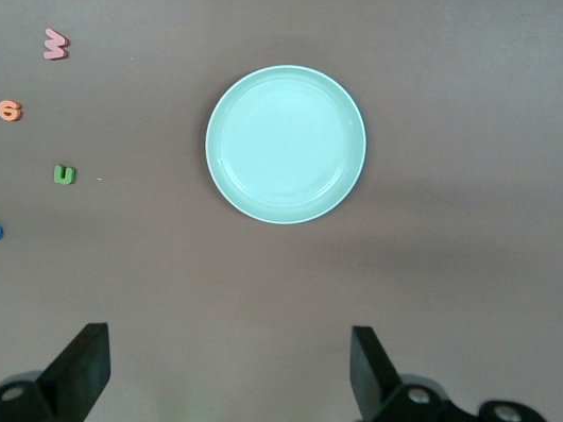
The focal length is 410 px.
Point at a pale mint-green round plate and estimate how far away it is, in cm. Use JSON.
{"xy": [285, 133], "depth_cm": 52.5}
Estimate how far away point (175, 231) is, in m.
0.563
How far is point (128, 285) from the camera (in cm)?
58.4
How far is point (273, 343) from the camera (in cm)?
60.5
